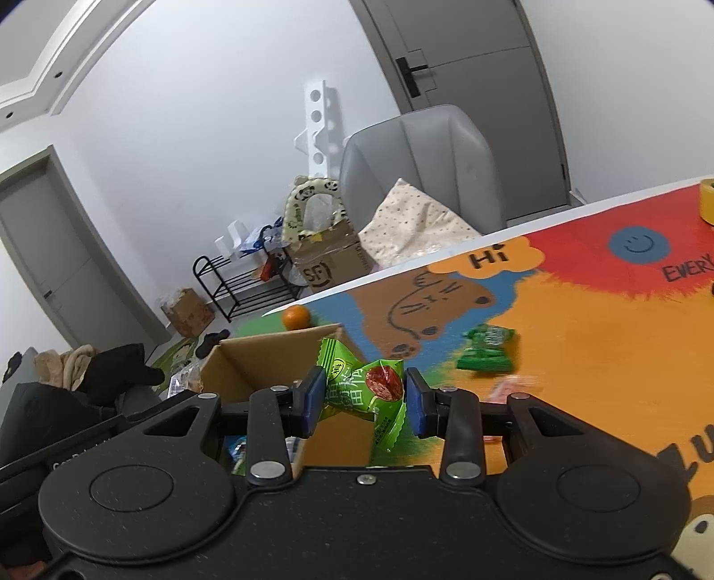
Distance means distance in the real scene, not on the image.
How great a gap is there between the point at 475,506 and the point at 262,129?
1.981 metres

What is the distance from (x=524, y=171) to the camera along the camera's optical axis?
167.8 cm

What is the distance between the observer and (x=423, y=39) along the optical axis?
1319 millimetres

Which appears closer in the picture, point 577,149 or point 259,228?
point 577,149

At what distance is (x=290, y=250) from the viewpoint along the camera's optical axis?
1.705m

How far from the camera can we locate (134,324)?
7.534 feet

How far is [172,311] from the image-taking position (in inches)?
86.21

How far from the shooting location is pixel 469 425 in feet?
0.248

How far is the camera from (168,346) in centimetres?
239.8

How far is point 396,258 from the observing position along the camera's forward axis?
0.929m

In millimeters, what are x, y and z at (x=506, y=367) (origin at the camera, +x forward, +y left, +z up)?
(273, -124, -65)

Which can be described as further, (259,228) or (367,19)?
(259,228)

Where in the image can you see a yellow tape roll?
(706,201)

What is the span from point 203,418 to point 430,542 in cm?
6.3

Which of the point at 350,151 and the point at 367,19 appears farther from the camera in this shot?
the point at 367,19

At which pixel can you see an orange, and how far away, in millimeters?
[296, 317], 459 millimeters

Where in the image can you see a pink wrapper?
(513, 386)

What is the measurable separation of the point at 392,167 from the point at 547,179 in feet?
4.163

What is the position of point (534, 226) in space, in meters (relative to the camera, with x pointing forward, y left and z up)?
(0.446, -0.251, 0.101)

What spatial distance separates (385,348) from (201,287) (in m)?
2.371
